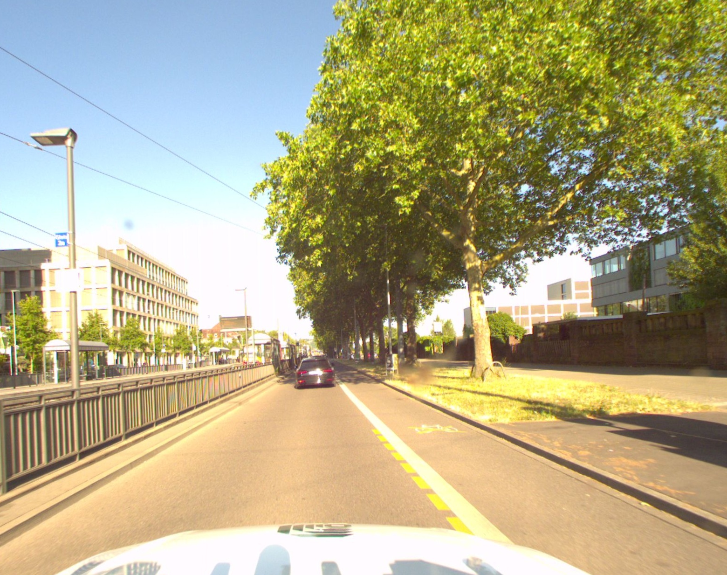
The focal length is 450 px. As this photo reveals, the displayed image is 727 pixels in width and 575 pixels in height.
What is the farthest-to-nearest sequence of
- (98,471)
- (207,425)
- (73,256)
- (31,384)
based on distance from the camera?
(31,384)
(207,425)
(73,256)
(98,471)

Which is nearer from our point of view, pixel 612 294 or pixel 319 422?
pixel 319 422

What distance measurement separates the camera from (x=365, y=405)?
517 inches

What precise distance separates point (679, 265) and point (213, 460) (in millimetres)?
36362

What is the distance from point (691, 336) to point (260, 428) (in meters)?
18.5

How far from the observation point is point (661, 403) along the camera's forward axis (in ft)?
33.1

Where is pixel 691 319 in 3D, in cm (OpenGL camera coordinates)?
(1301, -143, -1999)

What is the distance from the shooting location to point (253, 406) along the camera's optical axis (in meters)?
13.5

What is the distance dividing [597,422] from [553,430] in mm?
1155

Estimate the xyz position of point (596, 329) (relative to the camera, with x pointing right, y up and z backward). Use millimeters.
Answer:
(12477, -2451, -26316)

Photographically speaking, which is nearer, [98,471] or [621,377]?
[98,471]

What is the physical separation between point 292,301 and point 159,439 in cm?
5109

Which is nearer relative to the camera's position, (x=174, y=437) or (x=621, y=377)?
(x=174, y=437)

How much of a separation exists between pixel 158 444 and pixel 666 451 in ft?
24.2

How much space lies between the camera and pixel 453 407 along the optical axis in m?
11.2

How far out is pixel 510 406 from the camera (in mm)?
11032

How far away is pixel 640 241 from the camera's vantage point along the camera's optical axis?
22834 mm

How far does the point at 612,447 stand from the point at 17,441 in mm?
7563

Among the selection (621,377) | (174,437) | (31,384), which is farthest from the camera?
(31,384)

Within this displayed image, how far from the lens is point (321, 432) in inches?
340

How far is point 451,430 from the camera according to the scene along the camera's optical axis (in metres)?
8.74

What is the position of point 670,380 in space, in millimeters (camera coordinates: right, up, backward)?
(9431, -2965, -15124)

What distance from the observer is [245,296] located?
70.6 ft
